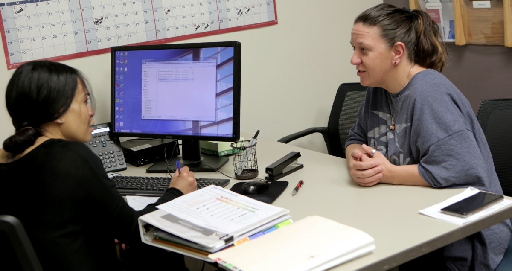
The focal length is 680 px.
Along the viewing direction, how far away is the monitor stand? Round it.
2.3 m

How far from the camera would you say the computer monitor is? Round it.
2.2 m

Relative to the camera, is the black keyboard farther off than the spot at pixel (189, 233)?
yes

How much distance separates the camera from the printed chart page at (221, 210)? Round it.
1.7 m

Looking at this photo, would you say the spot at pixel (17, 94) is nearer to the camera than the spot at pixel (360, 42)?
yes

